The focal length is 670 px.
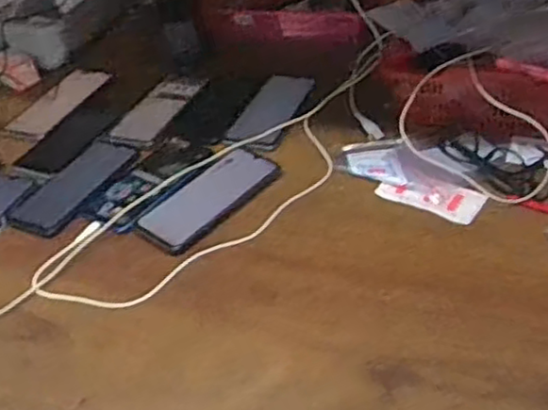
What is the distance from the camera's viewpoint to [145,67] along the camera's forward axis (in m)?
1.042

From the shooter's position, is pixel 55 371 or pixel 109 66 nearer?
pixel 55 371

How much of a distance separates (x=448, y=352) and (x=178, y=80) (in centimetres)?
59.3

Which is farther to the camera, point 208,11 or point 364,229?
point 208,11

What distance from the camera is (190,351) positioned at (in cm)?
61.6

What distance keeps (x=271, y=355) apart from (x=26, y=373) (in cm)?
23.2

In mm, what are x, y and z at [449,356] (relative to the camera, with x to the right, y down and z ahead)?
(151, 131, 571)

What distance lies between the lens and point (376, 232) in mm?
685

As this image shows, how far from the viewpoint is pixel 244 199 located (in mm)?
774

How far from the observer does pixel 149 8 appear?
1101mm

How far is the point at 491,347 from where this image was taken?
1.893 ft

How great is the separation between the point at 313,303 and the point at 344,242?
89 millimetres

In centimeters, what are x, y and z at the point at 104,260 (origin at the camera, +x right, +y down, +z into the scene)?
(-17.9, 5.9, 73.7)

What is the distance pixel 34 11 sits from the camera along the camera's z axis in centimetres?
109.1

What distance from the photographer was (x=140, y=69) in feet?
3.407

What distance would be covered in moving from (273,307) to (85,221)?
0.284 metres

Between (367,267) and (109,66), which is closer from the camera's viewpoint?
(367,267)

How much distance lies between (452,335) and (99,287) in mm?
360

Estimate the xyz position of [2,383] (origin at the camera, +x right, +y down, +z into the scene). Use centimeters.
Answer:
(-24.6, 16.2, 64.1)

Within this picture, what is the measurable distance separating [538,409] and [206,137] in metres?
0.529

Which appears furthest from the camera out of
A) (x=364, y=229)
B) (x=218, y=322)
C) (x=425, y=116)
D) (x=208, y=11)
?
(x=208, y=11)

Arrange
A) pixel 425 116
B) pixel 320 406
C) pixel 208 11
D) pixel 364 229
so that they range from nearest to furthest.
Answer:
pixel 320 406, pixel 364 229, pixel 425 116, pixel 208 11

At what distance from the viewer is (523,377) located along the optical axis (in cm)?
55.1
